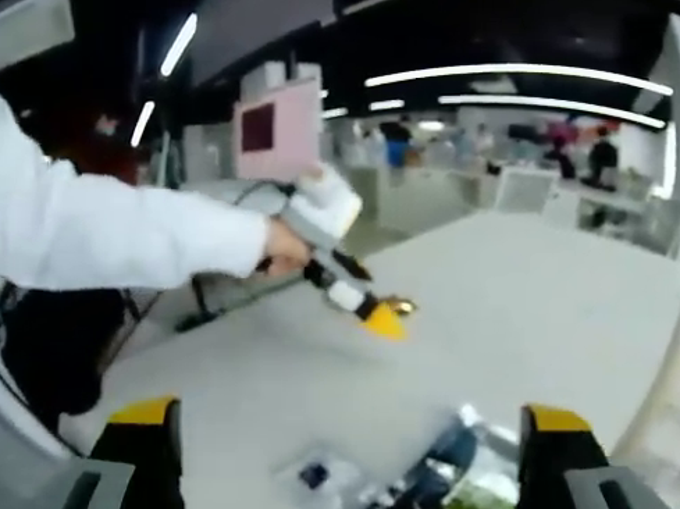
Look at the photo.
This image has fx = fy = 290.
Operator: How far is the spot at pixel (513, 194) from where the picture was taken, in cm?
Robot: 147.5 centimetres
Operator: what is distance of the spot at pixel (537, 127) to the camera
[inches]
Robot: 113.5 inches
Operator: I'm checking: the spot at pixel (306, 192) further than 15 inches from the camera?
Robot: No
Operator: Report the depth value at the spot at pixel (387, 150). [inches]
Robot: 115.7 inches
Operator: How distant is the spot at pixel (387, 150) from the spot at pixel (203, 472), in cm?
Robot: 310.2 centimetres
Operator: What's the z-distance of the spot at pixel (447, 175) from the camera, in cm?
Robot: 245.0 centimetres
